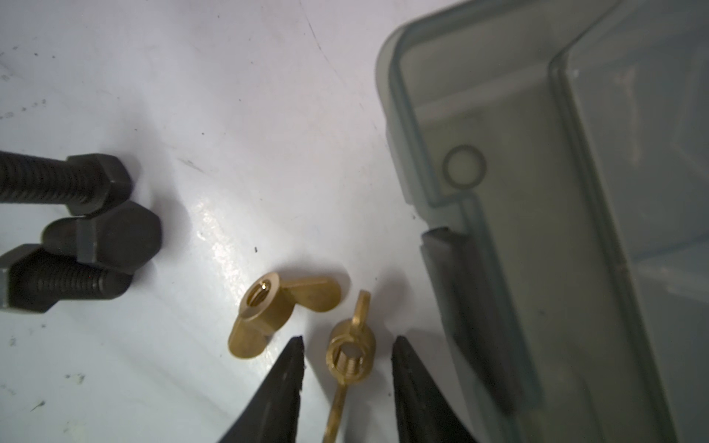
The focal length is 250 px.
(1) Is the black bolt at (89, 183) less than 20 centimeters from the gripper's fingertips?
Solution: yes
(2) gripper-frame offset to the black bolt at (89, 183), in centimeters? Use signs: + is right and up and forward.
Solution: [-10, 6, 3]
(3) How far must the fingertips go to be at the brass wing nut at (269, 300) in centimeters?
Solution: 4
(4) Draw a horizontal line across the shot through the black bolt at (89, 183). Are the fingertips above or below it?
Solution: below
